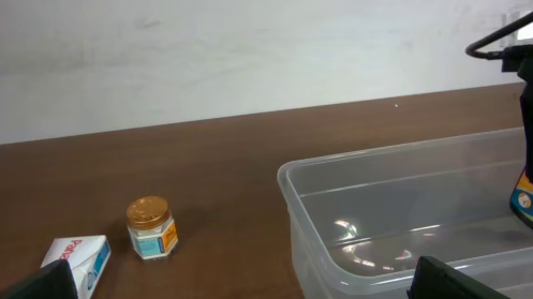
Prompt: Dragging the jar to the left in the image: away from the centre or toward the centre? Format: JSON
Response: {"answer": "away from the centre"}

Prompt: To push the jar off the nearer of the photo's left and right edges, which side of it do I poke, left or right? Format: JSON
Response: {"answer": "right"}

